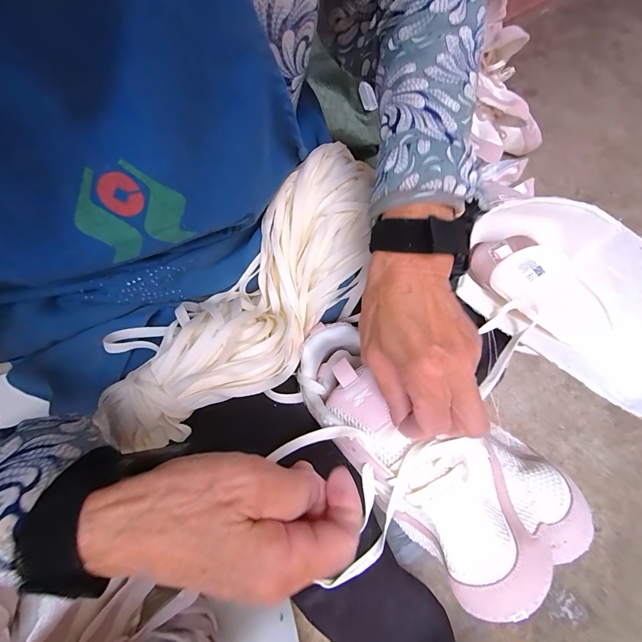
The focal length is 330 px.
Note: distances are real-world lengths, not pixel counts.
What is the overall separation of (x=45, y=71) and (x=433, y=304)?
0.222m

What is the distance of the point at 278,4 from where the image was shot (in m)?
0.177

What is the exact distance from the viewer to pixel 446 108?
0.663 feet

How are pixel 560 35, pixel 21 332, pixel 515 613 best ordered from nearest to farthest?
pixel 515 613 → pixel 21 332 → pixel 560 35

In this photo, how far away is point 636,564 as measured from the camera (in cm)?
52.7

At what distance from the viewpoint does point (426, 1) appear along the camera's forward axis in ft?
0.631

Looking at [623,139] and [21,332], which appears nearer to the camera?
[21,332]

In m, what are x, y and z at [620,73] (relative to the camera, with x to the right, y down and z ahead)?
(0.855, -0.707, 0.946)

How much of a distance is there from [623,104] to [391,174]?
115.1 centimetres

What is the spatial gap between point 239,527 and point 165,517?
0.030 metres

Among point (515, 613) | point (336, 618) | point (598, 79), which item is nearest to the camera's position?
point (515, 613)

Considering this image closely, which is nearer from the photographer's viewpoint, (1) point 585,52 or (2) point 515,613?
(2) point 515,613

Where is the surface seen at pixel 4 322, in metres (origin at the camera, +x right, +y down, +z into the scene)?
(-0.257, 0.001, 0.269)

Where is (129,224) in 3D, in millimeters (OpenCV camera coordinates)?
(-122, -62, 210)

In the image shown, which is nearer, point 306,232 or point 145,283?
point 145,283

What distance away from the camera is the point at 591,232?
308mm

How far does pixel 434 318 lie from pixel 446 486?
123 millimetres

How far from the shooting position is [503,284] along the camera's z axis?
32.2cm

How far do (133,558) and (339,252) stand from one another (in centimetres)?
24.0

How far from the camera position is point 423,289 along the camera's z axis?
0.208m

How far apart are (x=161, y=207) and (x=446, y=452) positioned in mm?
251

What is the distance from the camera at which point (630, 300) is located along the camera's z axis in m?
0.301

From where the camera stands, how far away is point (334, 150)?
30.8 cm
